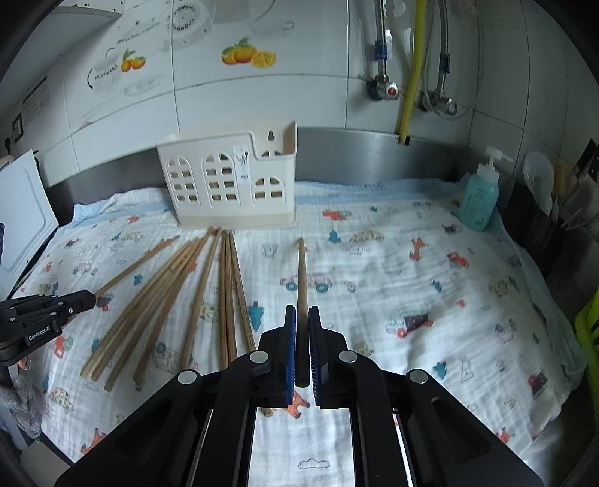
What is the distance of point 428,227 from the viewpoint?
1.101 feet

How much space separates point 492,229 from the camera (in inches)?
12.87

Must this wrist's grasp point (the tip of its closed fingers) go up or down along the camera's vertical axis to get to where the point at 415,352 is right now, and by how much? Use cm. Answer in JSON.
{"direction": "down", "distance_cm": 5.3}

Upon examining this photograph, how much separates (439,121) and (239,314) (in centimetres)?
53.9

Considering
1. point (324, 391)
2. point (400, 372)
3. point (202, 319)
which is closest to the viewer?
point (324, 391)

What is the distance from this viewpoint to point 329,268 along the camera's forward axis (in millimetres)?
269

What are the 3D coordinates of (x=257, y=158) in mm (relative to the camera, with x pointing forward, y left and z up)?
(261, 50, 117)

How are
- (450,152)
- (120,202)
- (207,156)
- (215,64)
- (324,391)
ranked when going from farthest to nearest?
(450,152) → (120,202) → (215,64) → (207,156) → (324,391)

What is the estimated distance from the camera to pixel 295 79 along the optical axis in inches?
13.05

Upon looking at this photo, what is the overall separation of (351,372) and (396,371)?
13.5 cm

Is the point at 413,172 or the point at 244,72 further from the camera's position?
the point at 413,172

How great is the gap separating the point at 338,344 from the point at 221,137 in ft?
0.838

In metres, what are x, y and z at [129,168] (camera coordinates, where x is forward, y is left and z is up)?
(0.370, 0.363, 0.185)

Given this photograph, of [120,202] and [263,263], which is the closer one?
[263,263]

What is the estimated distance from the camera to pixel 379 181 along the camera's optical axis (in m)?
0.451

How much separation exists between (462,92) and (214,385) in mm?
629

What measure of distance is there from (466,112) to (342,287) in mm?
519

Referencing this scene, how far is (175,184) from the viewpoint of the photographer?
0.941 feet

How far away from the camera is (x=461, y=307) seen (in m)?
0.210

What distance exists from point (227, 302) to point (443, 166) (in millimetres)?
523

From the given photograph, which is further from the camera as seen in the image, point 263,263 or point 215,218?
point 215,218

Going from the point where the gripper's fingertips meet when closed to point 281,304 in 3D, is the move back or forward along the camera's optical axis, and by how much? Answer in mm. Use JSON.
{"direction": "forward", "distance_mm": 101}

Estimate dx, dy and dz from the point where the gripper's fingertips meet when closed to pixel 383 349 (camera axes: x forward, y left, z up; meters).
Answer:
(0.056, -0.075, -0.048)

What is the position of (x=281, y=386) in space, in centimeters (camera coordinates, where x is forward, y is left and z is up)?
(6.4, 0.6, -4.1)

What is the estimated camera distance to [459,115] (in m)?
0.362

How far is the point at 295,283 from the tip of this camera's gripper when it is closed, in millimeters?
124

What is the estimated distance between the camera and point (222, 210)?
0.311 metres
